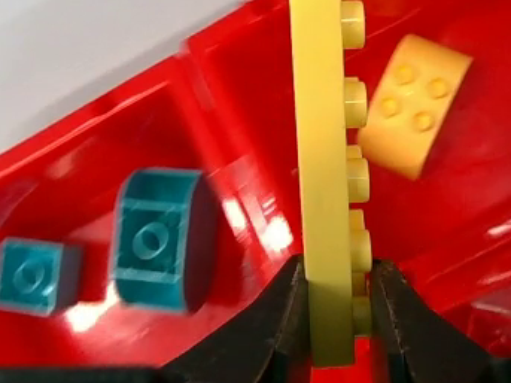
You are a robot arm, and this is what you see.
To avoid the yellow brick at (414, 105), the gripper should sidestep left.
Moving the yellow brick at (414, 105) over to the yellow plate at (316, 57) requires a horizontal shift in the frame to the left.
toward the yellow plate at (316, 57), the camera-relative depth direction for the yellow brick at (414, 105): closer
